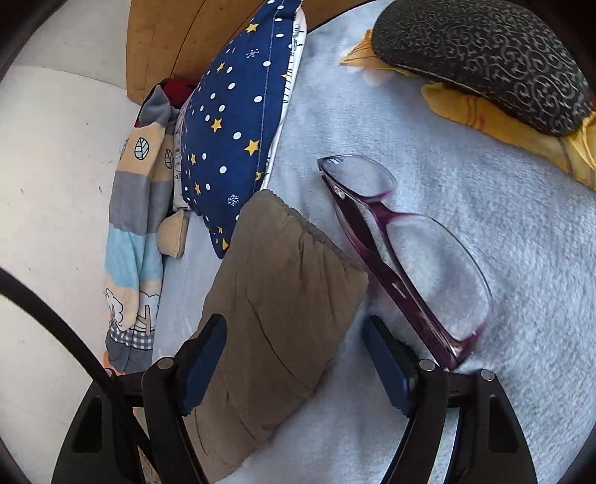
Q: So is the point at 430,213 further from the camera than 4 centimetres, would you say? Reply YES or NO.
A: YES
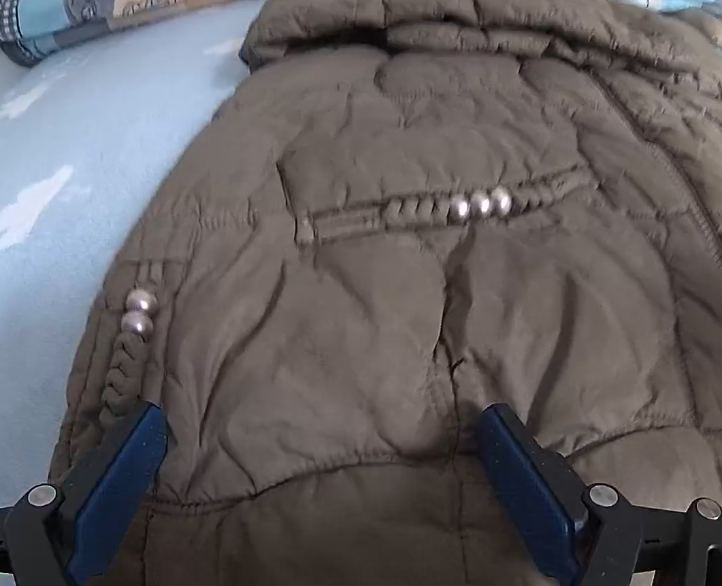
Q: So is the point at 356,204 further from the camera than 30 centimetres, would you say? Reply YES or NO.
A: NO
